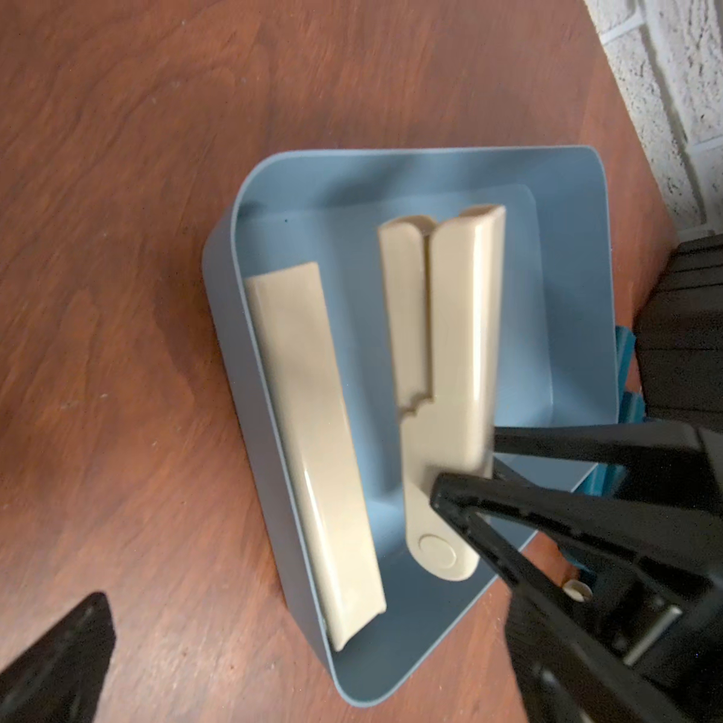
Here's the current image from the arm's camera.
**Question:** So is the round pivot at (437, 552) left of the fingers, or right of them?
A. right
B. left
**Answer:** A

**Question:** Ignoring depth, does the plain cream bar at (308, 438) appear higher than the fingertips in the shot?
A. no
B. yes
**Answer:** B

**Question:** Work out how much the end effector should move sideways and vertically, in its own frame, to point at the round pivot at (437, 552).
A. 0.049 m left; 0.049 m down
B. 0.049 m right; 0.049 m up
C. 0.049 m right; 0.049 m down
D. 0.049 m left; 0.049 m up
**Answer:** C

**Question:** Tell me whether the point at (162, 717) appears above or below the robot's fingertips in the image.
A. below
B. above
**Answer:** A

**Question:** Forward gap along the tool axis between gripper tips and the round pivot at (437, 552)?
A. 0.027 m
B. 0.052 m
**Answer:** B

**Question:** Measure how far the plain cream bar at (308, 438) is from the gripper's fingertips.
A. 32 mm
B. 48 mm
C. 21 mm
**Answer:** B

